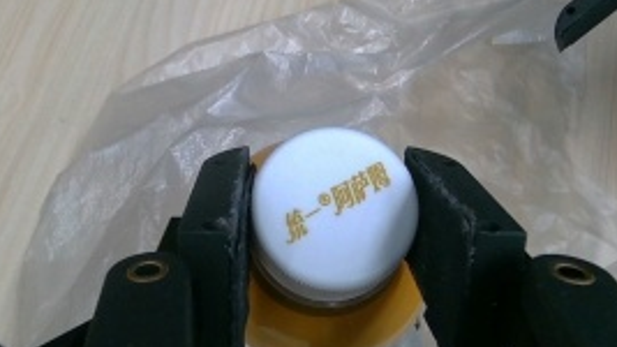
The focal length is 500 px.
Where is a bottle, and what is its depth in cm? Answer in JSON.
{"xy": [336, 301], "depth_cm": 9.7}
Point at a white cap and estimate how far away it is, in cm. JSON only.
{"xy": [333, 209], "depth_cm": 9.1}
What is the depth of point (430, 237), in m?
0.089
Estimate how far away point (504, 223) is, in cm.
7.6
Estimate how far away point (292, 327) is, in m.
0.100
